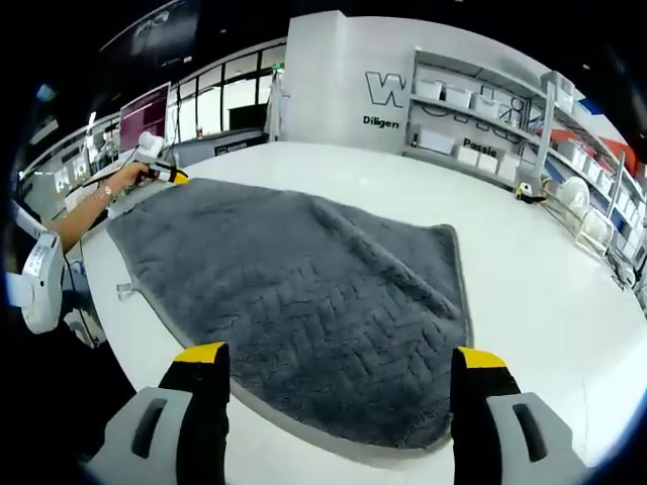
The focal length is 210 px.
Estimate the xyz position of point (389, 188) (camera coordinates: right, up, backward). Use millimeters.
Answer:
(139, 162, -516)

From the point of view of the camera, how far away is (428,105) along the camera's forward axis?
1.97 metres

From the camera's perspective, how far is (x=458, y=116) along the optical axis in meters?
1.89

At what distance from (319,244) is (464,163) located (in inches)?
91.36

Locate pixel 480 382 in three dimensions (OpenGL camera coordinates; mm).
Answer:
(61, -55, -61)

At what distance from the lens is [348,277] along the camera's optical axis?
0.24m

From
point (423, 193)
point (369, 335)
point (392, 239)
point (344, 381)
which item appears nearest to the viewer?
point (344, 381)

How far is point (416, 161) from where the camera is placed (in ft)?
3.09

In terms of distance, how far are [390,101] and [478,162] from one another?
1291mm

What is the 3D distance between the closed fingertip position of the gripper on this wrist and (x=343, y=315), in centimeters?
6.5

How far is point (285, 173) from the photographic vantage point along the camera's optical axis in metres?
0.57

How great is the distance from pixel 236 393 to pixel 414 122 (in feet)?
9.25

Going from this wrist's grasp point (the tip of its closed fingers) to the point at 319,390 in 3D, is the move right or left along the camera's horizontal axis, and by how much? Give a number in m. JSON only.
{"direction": "left", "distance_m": 0.022}

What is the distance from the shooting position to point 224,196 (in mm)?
397

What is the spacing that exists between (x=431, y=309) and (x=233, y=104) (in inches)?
189.86

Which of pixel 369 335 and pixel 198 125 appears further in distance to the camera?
pixel 198 125

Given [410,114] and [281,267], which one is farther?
[410,114]

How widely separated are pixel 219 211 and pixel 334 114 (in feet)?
8.71

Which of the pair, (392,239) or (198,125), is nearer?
(392,239)

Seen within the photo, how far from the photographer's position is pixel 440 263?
26.3 cm

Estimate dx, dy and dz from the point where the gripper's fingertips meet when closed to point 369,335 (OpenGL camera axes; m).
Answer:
(0.019, -0.018, -0.047)

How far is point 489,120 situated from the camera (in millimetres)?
1412

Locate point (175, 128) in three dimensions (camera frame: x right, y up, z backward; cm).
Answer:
(-442.4, 341.4, -392.4)

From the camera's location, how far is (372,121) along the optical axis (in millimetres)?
2340

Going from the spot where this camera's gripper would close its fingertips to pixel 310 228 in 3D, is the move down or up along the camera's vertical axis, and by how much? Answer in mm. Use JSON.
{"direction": "up", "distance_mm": 89}

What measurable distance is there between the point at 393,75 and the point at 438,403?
298.4cm

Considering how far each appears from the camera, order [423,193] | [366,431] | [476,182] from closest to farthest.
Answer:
[366,431], [423,193], [476,182]
